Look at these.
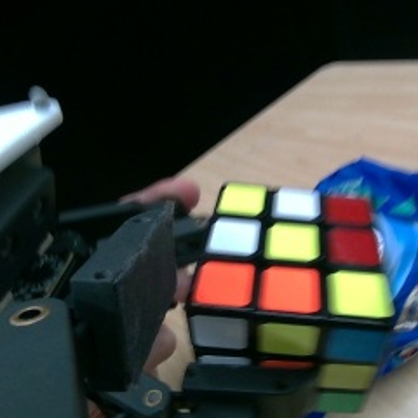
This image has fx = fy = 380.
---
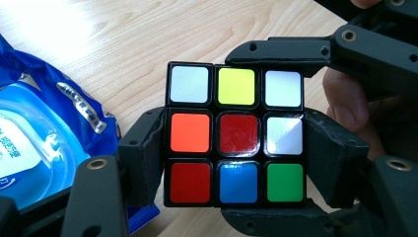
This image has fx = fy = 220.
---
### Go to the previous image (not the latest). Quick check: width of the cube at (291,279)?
approximately 5.5 centimetres

